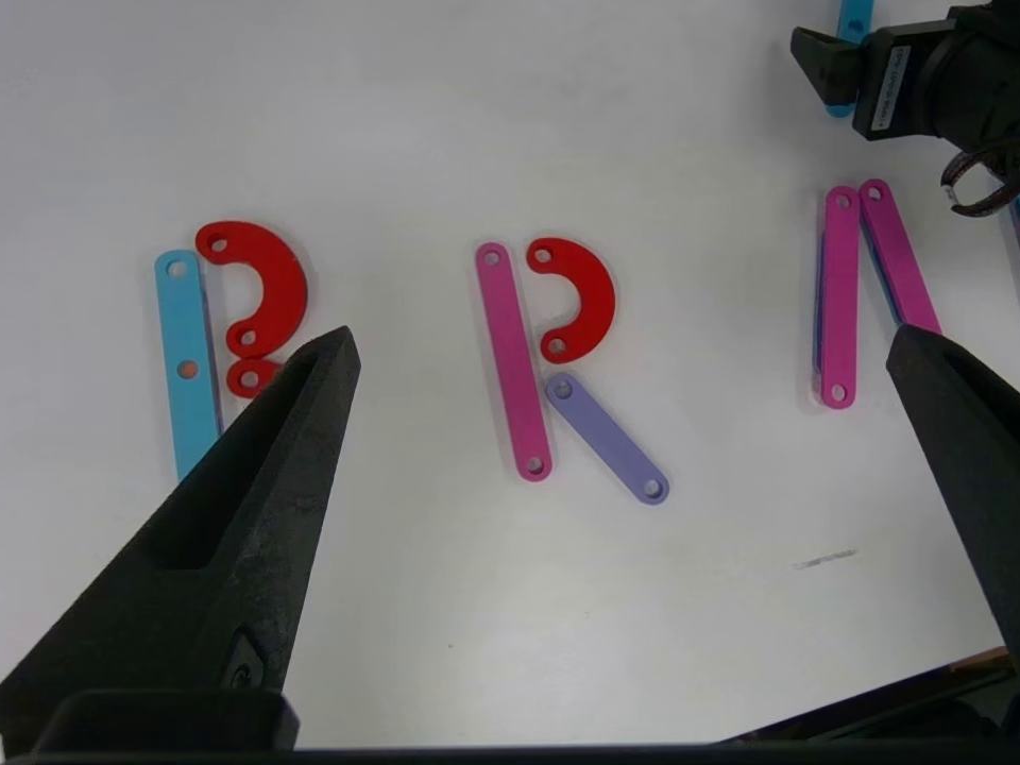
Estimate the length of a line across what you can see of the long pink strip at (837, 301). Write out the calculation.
Real size ≈ 13.2 cm
Opposite edges: (835, 408), (841, 187)
Apparent size = √((841 − 835)² + (408 − 187)²) = 221 px
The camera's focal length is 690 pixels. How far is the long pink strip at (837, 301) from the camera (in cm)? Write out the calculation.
Depth = focal length × real size ÷ apparent size = 690 × 13.2 ÷ 221 = 41.2 cm
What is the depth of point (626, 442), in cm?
36.5
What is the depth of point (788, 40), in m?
0.422
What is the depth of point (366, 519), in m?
0.345
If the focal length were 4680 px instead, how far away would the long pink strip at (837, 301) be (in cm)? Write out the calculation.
Depth = focal length × real size ÷ apparent size = 4680 × 13.2 ÷ 221 = 279.5 cm
